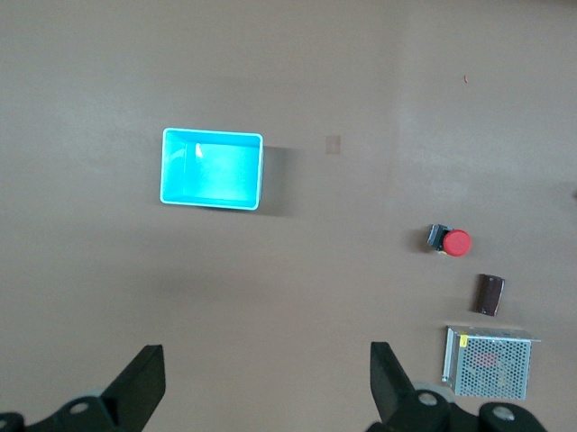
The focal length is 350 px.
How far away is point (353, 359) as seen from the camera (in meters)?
0.586

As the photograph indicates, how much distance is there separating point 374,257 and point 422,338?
0.522 ft

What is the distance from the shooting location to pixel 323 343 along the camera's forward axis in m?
0.586

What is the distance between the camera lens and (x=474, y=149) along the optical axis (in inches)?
21.65

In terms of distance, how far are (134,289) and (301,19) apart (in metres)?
0.519

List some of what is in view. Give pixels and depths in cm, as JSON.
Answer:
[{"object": "red button", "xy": [455, 242], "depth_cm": 48.9}]

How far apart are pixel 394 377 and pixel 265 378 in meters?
0.530

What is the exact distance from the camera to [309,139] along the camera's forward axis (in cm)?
56.0

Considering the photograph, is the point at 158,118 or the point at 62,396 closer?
the point at 158,118

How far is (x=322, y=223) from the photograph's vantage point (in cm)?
57.0

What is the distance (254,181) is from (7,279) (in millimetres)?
463

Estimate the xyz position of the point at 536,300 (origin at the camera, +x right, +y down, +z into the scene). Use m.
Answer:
(0.401, 0.131, 0.565)

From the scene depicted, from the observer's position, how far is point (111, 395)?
0.373ft

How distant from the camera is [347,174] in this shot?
0.562m

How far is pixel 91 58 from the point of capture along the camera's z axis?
56.2 cm

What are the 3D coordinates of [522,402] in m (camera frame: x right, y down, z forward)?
(0.387, 0.306, 0.580)

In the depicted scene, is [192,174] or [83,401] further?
[192,174]

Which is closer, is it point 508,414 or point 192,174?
point 508,414
